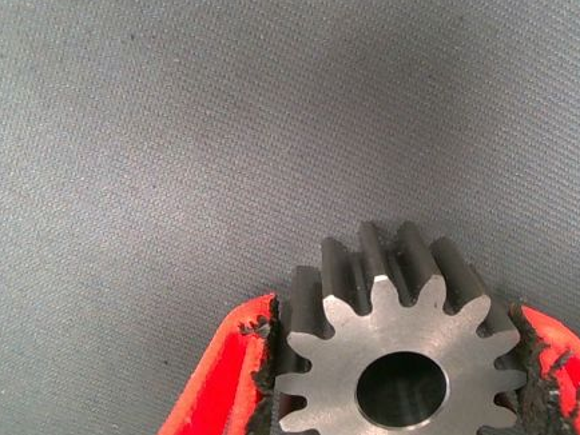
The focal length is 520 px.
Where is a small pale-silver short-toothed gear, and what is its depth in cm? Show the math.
Location: (397, 335)
Edge pixels: (283, 360), (506, 353)
Span in the image = sqrt((506 - 283)^2 + (360 - 353)^2) = 223 px
Real span ≈ 3.5 cm
Depth = focal length * real span / span in the image = 520 * 3.5 / 223 = 8.2 cm
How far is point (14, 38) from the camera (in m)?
0.088
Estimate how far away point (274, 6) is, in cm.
9.0
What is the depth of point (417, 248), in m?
0.090
